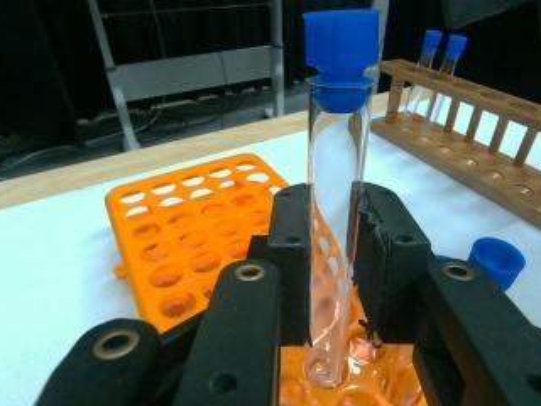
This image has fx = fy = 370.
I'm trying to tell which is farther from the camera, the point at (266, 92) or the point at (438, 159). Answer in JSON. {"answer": "point at (266, 92)"}
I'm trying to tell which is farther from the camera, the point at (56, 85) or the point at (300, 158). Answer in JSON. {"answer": "point at (56, 85)"}
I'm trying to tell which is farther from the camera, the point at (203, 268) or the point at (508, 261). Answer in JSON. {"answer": "point at (203, 268)"}
